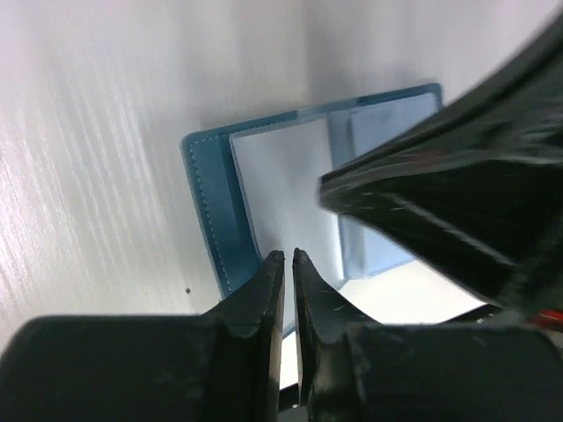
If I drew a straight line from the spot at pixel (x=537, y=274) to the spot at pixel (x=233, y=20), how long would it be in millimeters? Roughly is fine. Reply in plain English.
It comes to 149 mm.
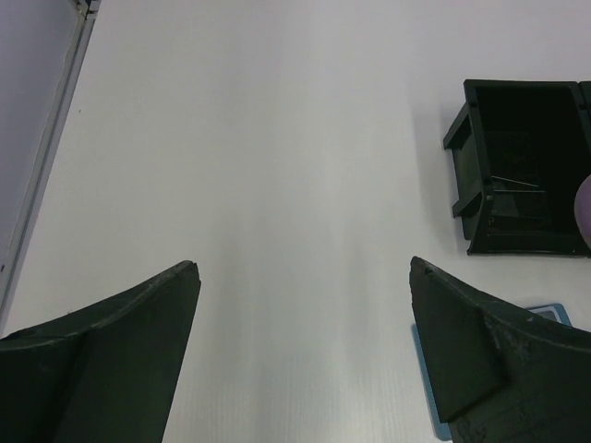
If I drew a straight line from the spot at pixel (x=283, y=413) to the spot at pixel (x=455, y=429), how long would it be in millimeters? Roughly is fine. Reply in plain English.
It comes to 267 mm.
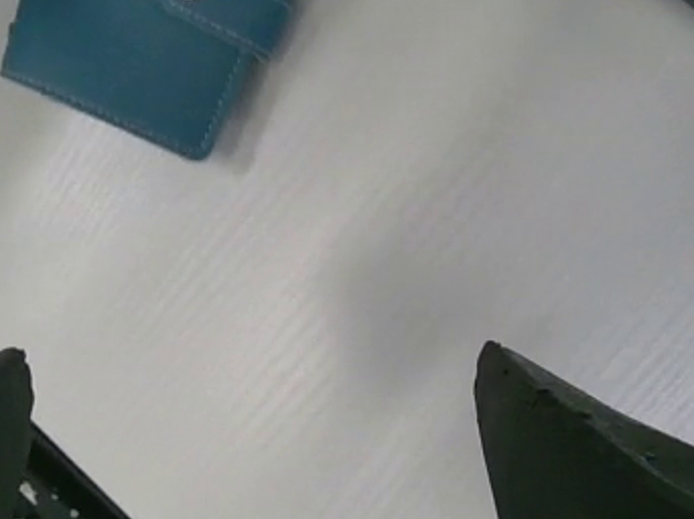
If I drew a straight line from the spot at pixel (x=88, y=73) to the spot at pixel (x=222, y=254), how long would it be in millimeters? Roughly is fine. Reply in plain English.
It comes to 75 mm.
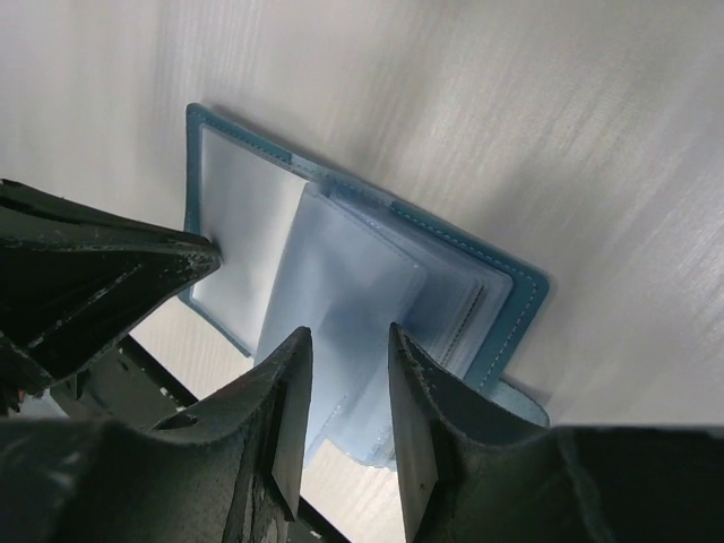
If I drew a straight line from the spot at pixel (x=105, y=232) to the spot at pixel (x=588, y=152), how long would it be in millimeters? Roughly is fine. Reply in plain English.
It comes to 164 mm.
